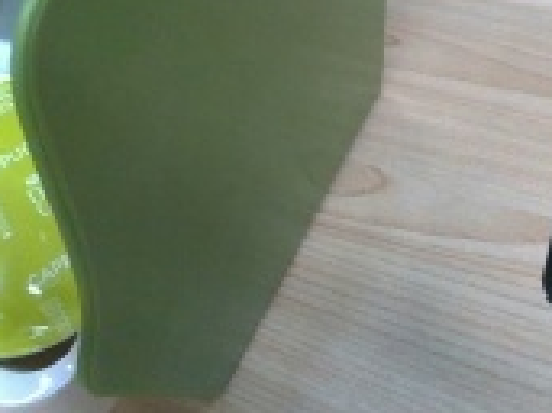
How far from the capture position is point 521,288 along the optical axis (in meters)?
0.19

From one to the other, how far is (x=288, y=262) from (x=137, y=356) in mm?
78

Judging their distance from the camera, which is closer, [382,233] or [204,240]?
[204,240]

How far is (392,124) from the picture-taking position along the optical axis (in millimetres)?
232

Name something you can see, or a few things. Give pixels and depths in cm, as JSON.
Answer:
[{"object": "yellow-lidded capsule", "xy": [11, 224], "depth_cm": 12.2}]

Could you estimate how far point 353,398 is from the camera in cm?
17.8

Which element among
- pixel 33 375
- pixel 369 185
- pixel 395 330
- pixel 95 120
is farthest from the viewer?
pixel 369 185

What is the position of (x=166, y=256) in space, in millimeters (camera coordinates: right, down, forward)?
(-20, 9, 125)

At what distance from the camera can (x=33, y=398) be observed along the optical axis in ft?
0.37

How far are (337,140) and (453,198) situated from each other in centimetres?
3.8

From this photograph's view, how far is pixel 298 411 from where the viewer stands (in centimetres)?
17.7

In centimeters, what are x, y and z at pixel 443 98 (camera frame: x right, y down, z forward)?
(5.4, -3.6, 23.8)

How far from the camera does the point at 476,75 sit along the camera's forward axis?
0.24 metres

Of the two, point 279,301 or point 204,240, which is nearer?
point 204,240

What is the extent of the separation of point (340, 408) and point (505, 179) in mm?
86

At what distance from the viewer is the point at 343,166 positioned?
22.2cm

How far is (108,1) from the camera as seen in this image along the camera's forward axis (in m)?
0.08

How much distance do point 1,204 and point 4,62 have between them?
35mm
